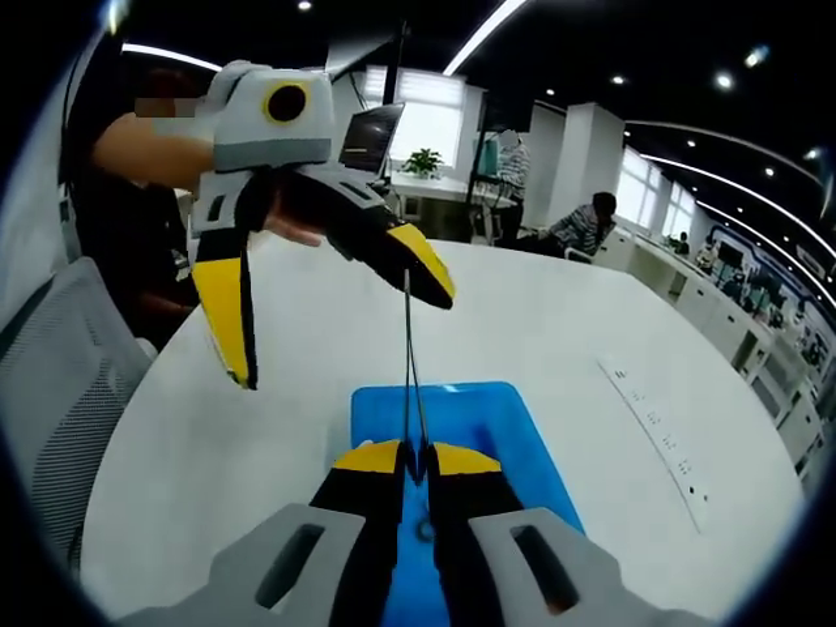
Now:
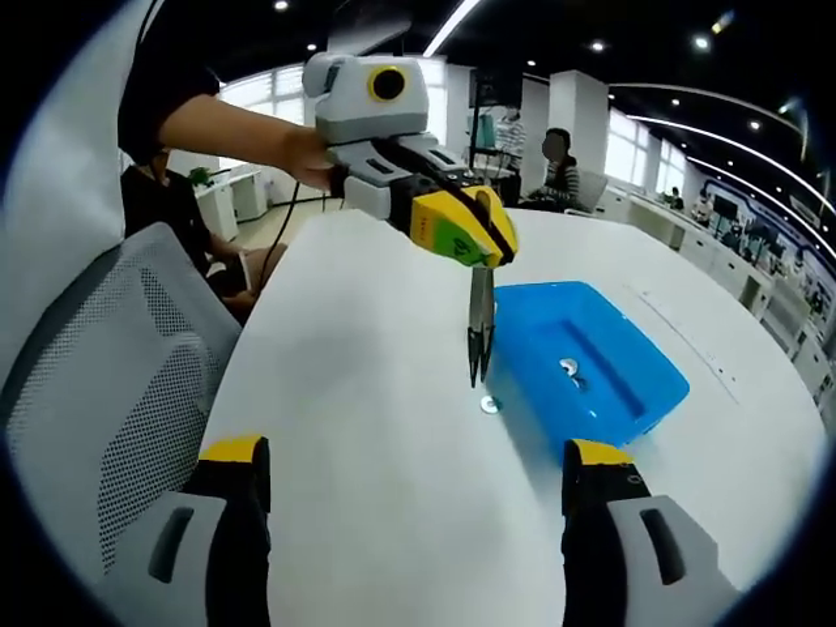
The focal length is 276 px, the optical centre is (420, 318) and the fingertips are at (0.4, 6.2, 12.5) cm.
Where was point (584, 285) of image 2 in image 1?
[509, 387]
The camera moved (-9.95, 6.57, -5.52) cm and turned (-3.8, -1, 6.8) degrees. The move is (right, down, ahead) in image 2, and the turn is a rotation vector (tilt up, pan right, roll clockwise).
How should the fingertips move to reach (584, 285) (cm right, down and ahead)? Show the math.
In image 1: (509, 387)
Lens distortion: too large to triangulate
Depth by eye ≈ 25.7 cm
Right of the camera ≈ 17.6 cm
Down from the camera ≈ -3.6 cm
From the fingertips = (right, down, depth) - fingertips = (17.6, -3.6, 25.7) - (0.4, 6.2, 12.5) = (17.2, -9.8, 13.2) cm
Is that point where the fingertips would close? no
